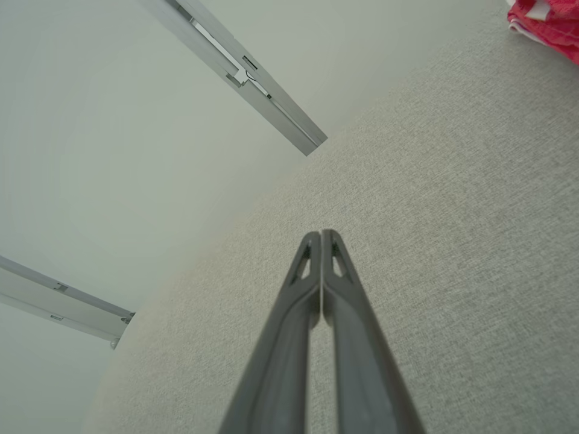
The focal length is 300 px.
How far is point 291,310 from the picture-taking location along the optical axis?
0.073 meters

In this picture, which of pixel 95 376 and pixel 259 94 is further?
pixel 95 376

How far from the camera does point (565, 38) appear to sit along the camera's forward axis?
169 mm

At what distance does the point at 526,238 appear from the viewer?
0.147 metres

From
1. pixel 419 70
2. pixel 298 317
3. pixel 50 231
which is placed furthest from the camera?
pixel 50 231

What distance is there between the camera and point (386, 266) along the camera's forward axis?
0.202m

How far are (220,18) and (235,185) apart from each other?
385 mm

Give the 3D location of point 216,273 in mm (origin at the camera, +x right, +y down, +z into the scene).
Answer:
(-98, 78, 412)

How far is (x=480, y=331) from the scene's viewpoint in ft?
0.465

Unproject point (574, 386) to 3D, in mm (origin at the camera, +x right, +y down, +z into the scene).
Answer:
(115, 69, 108)

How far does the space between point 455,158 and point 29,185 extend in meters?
1.034

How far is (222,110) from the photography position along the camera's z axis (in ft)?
2.264

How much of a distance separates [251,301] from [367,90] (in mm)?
548

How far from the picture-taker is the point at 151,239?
957mm

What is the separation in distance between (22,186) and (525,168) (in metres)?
1.094

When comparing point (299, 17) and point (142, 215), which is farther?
point (142, 215)

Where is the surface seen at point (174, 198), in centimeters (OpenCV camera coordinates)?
(-31.7, -5.1, 85.2)

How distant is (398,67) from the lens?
0.614 meters

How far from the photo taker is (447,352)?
14.9 cm

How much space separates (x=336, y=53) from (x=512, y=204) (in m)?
0.555

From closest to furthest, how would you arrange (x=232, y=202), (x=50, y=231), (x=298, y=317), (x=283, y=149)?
1. (x=298, y=317)
2. (x=283, y=149)
3. (x=232, y=202)
4. (x=50, y=231)

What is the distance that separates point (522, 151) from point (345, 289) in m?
0.174

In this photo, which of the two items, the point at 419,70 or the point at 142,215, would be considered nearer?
the point at 419,70
